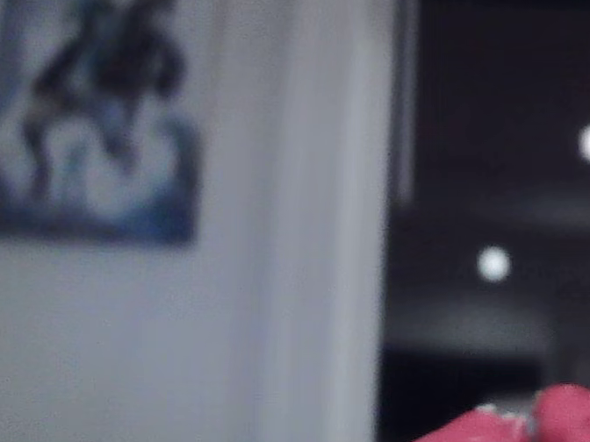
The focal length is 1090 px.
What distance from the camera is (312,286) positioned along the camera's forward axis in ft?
5.95

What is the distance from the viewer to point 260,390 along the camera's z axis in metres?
1.78

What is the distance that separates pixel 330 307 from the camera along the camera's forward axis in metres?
1.81

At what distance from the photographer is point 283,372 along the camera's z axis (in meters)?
1.79

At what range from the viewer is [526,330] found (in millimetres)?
1841

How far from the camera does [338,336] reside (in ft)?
5.88

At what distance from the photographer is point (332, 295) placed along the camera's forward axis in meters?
1.81
